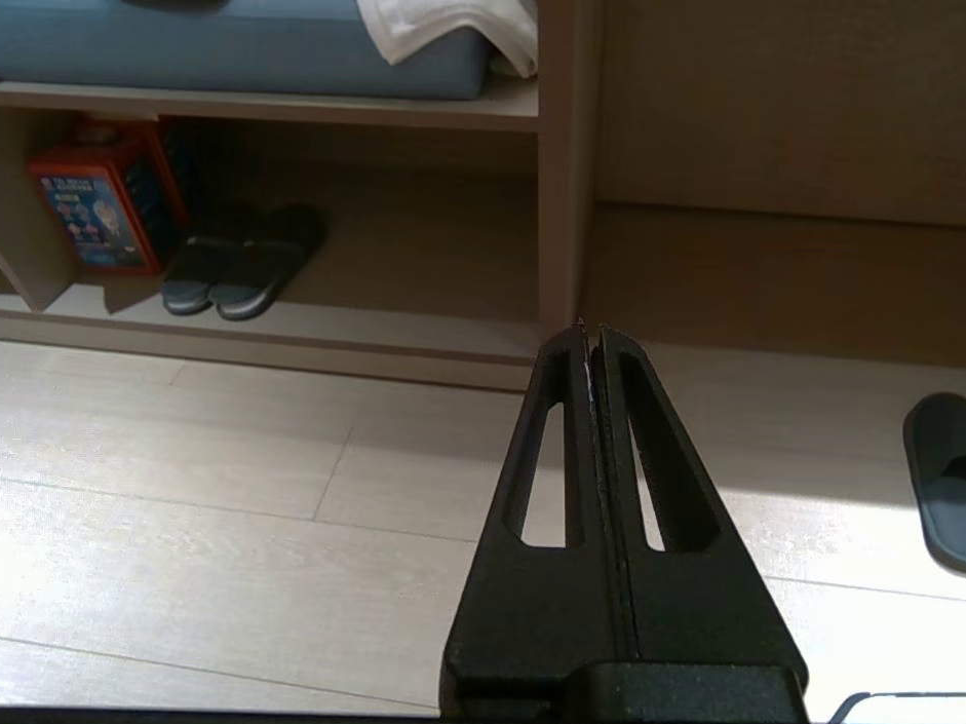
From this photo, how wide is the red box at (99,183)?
6.3 inches
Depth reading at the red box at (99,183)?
38.5 inches
